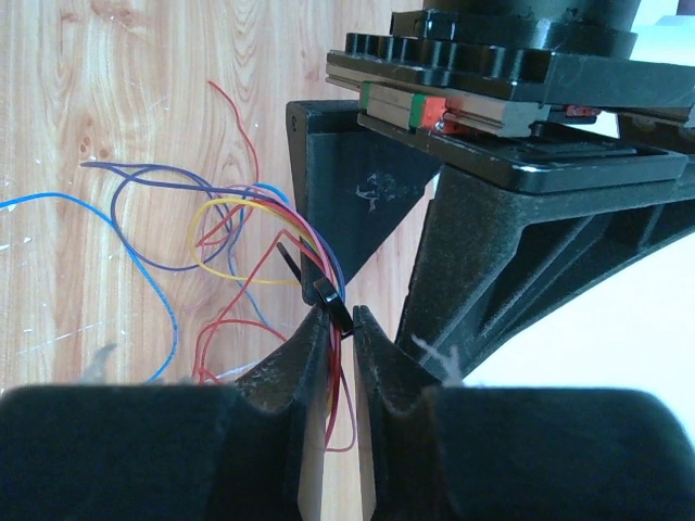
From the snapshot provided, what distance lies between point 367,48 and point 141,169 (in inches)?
7.95

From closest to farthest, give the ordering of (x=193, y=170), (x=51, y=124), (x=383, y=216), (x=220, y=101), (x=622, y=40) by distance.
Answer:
(x=622, y=40)
(x=383, y=216)
(x=51, y=124)
(x=193, y=170)
(x=220, y=101)

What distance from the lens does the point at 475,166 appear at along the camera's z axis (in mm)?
83

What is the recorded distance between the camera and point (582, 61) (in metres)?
0.085

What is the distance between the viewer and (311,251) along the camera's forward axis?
0.507 feet

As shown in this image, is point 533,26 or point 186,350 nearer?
point 533,26

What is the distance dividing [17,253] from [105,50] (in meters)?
0.134

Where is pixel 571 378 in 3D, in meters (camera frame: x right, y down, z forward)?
(0.268, 0.142, 0.494)

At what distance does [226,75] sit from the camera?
12.88 inches

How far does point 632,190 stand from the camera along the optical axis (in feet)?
0.298

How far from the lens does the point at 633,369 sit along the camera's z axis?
0.453m

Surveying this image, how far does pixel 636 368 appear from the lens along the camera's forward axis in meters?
0.451

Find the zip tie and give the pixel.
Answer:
(329, 295)

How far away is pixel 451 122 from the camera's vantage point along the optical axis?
0.095 metres

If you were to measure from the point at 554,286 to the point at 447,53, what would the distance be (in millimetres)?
68

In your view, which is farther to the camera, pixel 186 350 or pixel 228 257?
pixel 228 257

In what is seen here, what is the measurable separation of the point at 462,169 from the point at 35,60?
0.840ft

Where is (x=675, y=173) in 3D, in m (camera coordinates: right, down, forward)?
(0.076, -0.019, 0.096)
